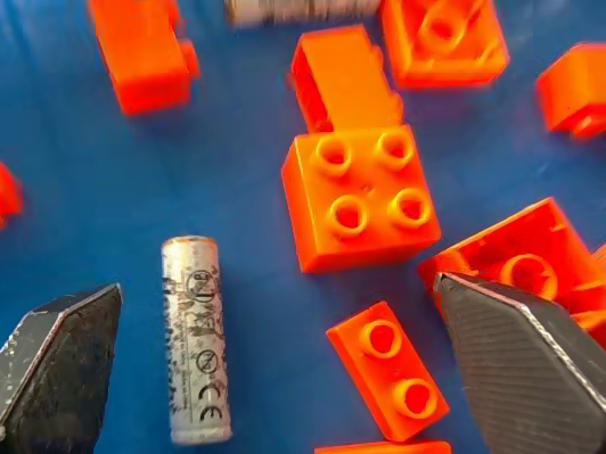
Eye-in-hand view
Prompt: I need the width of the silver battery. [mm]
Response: 13 mm

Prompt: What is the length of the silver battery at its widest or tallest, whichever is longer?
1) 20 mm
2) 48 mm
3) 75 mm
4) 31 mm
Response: 2)

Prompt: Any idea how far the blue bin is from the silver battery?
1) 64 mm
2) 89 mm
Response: 2)

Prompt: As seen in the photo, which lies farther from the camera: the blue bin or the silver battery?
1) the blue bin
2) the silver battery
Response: 1)

